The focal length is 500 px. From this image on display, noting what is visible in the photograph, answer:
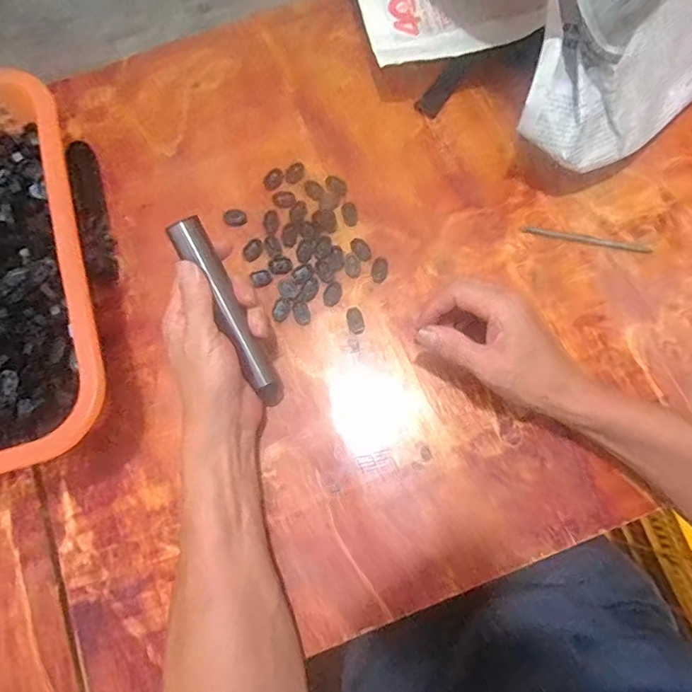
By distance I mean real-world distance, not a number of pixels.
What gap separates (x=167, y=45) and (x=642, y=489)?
62.0 cm

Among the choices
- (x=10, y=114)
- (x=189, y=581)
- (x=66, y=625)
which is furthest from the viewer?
(x=10, y=114)

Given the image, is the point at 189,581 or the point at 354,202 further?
the point at 354,202

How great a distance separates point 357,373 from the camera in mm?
426

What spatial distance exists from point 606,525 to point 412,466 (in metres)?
0.153

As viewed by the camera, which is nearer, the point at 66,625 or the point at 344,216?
the point at 66,625

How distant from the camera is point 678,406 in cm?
41.3

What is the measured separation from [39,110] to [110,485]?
30.8cm

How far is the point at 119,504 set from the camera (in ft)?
1.298

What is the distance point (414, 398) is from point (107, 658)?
29.9 cm

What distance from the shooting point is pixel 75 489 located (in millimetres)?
402

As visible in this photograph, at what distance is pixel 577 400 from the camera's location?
1.188 feet

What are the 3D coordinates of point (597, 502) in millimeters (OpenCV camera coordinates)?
(197, 122, 390)

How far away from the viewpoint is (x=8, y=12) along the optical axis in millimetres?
448

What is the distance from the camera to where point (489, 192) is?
471 millimetres

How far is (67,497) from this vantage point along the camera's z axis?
1.316 feet

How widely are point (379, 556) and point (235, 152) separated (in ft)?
1.278

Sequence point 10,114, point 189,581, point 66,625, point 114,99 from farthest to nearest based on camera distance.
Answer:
1. point 114,99
2. point 10,114
3. point 66,625
4. point 189,581

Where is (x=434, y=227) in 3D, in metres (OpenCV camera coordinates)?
(0.083, -0.110, 0.464)

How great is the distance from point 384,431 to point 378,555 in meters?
0.094

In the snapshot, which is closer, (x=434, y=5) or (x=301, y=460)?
(x=301, y=460)

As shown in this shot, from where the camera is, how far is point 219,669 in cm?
30.8

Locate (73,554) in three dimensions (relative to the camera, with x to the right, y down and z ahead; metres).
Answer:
(-0.211, 0.161, 0.385)
